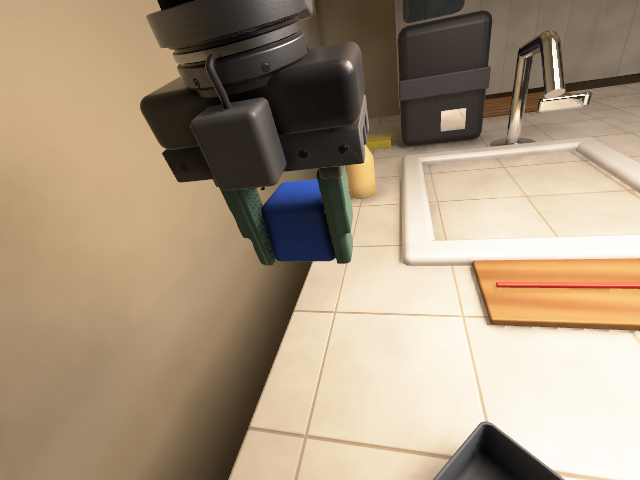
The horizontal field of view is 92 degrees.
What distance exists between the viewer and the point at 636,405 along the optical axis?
29.9 cm

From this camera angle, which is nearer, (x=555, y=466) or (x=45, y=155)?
(x=555, y=466)

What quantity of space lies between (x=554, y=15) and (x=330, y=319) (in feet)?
5.75

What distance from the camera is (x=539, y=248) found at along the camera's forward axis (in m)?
0.49

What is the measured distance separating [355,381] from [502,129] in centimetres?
108.8

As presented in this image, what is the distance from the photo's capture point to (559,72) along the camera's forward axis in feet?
2.11

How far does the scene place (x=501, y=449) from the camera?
264mm

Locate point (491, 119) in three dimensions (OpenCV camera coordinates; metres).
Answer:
(0.674, -0.473, 1.219)

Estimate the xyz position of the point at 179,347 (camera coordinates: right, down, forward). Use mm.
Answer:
(-277, 212, 613)

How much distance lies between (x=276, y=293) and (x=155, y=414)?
1.817 ft

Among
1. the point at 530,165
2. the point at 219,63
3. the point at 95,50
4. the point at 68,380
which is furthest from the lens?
the point at 530,165

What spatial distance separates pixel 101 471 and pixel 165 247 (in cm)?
35.1

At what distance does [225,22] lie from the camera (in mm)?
116

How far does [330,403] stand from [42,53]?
561mm

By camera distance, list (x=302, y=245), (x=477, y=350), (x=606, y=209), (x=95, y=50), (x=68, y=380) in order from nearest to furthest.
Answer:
(x=302, y=245), (x=477, y=350), (x=68, y=380), (x=95, y=50), (x=606, y=209)

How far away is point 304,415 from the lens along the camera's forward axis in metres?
0.35

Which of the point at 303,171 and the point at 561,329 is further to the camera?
the point at 303,171

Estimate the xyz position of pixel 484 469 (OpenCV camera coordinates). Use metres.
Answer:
(0.146, 0.203, 0.275)

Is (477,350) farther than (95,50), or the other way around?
(95,50)

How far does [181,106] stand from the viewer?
0.15m

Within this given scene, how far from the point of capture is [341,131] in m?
0.15

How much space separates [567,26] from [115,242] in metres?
1.92

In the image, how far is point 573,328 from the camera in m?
0.38
